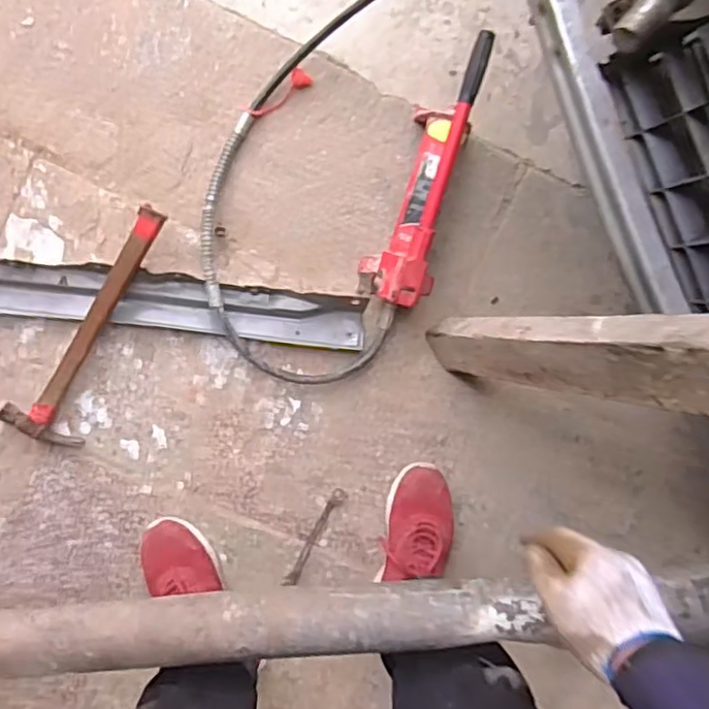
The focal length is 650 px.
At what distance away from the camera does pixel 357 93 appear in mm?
969

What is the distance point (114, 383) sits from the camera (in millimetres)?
992

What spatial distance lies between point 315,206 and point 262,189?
0.281 ft

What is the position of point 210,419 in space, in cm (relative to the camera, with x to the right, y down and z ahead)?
(-22.7, 10.0, 101.9)

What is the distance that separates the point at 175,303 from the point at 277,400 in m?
0.216

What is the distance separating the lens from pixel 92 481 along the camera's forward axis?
3.315ft

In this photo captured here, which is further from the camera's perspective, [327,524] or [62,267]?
[327,524]

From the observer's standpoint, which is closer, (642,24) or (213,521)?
(642,24)

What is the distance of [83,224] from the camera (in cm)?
95.2

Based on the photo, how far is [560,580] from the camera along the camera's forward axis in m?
0.570

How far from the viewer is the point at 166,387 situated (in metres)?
1.002

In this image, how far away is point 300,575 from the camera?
107.1 cm

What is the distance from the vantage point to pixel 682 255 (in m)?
0.828

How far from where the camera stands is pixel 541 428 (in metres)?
1.081

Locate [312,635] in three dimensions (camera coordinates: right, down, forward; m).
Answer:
(-0.047, 0.304, 0.733)

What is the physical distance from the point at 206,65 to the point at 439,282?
1.597 feet

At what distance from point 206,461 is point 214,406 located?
0.090 meters

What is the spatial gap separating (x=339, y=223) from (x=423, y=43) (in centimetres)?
31.8

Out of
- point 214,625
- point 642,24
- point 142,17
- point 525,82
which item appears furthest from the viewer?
point 525,82

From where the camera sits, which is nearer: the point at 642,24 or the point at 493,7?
the point at 642,24

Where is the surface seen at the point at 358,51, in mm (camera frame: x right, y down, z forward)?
(6, -467, 971)

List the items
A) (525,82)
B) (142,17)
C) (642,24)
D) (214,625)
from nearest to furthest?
(642,24), (214,625), (142,17), (525,82)

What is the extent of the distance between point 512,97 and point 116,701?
1.143 m
